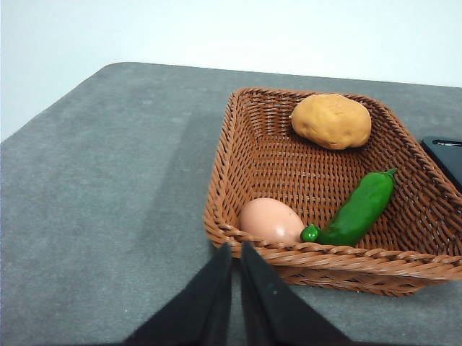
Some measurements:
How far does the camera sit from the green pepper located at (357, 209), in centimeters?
That's 27.2 centimeters.
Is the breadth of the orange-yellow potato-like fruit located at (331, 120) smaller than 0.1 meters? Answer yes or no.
Yes
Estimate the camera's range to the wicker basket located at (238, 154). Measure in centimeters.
31.7 centimeters, roughly.
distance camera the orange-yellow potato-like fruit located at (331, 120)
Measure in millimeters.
The depth is 369 millimeters.
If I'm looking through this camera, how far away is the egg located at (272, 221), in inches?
Roughly 9.5 inches.
